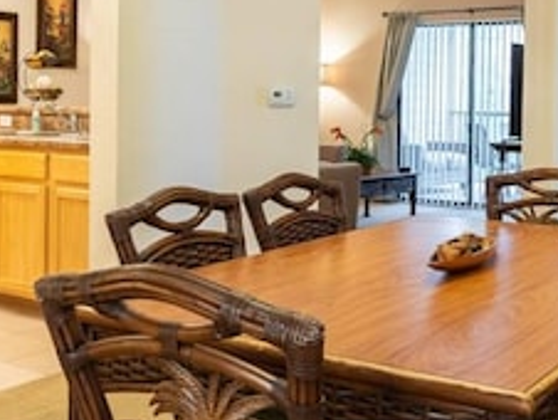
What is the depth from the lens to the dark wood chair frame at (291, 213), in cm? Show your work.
Edge pixels: (247, 218), (342, 194)
Real span across the line of sight ≈ 28.9 cm
Span in the image = √((342 - 247)² + (218 - 194)²) = 98 px
Focal length ≈ 900 px
Depth = focal length × real span / span in the image = 900 × 28.9 / 98 = 265.4 cm
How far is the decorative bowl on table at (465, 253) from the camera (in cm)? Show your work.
Edge pixels: (427, 263), (494, 242)
Real span across the line of sight ≈ 15.6 cm
Span in the image = √((494 - 427)² + (263 - 242)²) = 70 px
Depth = focal length × real span / span in the image = 900 × 15.6 / 70 = 200.6 cm
